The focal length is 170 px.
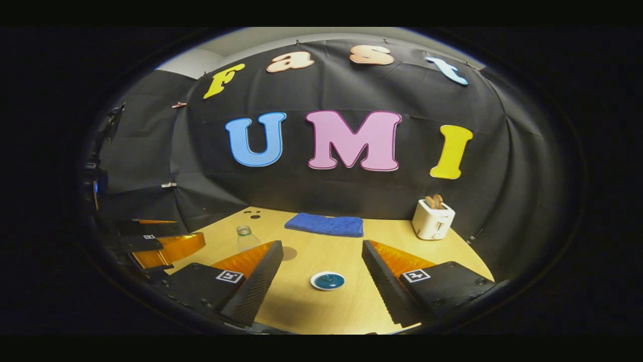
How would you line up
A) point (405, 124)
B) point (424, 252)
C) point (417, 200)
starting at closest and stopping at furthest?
point (424, 252)
point (405, 124)
point (417, 200)

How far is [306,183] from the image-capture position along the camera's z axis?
745mm

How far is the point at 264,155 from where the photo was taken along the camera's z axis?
0.72 metres

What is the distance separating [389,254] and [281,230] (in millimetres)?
616

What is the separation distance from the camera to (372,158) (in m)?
0.64

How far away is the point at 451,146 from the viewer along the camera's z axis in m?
0.52

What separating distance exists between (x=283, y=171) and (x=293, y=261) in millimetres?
460

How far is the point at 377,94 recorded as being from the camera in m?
0.54

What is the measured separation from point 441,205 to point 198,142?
137.0 centimetres

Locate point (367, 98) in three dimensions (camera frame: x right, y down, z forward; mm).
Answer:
(186, -404, 550)

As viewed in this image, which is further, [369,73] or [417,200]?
[417,200]

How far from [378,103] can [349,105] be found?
12.2cm

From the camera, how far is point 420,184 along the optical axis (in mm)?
631

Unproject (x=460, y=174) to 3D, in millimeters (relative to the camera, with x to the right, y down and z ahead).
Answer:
(651, -59, 550)

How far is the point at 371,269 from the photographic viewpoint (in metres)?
0.11

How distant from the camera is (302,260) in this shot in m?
0.47

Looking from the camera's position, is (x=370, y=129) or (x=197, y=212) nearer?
(x=370, y=129)

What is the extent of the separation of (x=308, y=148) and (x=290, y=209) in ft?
1.25

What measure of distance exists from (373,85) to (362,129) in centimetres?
23.7

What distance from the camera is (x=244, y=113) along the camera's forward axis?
66.4cm

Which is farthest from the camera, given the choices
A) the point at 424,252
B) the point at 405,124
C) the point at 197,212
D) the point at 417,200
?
the point at 197,212

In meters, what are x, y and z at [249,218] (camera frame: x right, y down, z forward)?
(-0.370, 0.193, 0.737)

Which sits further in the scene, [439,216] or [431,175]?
[431,175]
